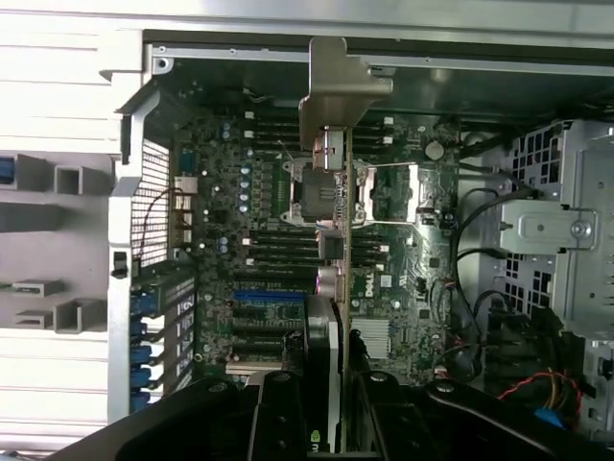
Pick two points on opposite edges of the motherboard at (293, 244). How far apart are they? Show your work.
Actual size ≈ 30.1 cm
Edges: (174, 240), (449, 251)
Size in pixels = √((449 - 174)² + (251 - 240)²) = 275 px
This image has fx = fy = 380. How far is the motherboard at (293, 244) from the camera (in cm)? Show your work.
Distance from the camera = focal length × actual size / size in pixels = 380 × 30.1 / 275 = 41.6 cm
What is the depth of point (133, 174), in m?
0.282
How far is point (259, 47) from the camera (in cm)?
26.4
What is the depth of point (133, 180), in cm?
28.0
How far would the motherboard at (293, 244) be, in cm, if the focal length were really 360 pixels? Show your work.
Distance from the camera = focal length × actual size / size in pixels = 360 × 30.1 / 275 = 39.4 cm
